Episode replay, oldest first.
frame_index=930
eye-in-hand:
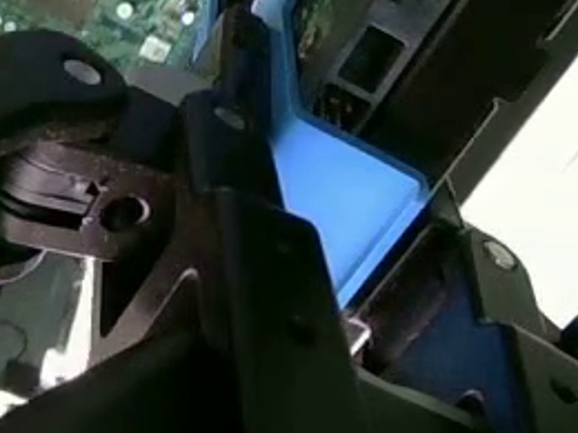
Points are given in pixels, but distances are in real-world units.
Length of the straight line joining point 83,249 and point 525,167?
Around 16.9 in.
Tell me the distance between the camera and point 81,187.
Around 4.3 in.
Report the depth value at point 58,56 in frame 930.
Around 4.2 in.
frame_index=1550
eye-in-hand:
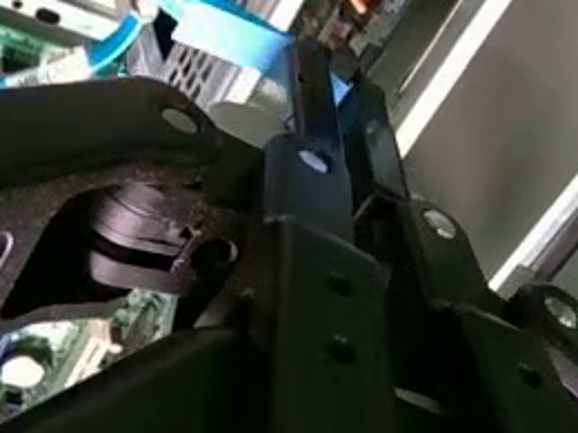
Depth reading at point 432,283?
Around 4.5 in.
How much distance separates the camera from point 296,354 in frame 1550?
Around 3.2 in.
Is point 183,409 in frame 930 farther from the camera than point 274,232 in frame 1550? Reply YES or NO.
NO.
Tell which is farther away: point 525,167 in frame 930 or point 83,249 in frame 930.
Point 525,167 in frame 930.
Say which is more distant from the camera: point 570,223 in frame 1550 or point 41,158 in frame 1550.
Point 570,223 in frame 1550.
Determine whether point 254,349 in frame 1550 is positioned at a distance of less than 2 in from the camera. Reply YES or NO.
NO.
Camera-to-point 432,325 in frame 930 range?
Around 5.0 in.
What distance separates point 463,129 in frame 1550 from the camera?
Around 11.2 in.
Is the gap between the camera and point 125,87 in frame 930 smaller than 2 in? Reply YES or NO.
NO.
